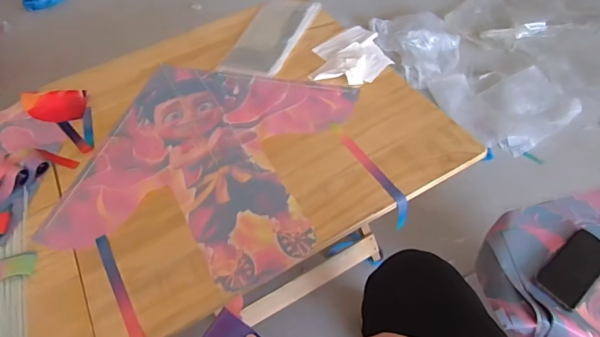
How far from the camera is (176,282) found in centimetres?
68.8

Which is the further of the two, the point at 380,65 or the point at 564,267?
the point at 380,65

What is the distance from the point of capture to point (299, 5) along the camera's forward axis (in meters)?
1.14

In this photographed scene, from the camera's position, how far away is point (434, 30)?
1.70 m

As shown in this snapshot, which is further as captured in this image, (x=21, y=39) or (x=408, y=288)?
(x=21, y=39)

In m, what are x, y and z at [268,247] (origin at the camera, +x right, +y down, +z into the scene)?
(-0.055, 0.138, 0.708)

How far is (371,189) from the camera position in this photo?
0.76 meters

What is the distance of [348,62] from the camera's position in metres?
0.95

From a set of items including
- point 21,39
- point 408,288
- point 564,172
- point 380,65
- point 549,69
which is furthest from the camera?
point 21,39

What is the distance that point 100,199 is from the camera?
0.80 m

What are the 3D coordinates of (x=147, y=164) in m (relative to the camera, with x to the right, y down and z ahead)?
(-0.319, -0.009, 0.848)

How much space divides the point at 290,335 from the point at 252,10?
0.87 m

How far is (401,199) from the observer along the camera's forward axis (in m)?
0.74

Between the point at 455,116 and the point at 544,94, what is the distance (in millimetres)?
331

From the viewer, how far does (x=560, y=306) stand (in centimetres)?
67.8

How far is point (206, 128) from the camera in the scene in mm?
886

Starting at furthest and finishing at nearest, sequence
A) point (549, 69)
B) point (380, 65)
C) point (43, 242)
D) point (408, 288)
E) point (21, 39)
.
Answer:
point (21, 39), point (549, 69), point (380, 65), point (43, 242), point (408, 288)

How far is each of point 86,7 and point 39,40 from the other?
317 mm

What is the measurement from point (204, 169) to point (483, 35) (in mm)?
1404

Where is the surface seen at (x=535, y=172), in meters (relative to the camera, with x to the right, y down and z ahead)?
(0.807, 0.013, 1.390)

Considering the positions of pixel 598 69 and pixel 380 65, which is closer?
pixel 380 65

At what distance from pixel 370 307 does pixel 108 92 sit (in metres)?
0.78

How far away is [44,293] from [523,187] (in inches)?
55.16
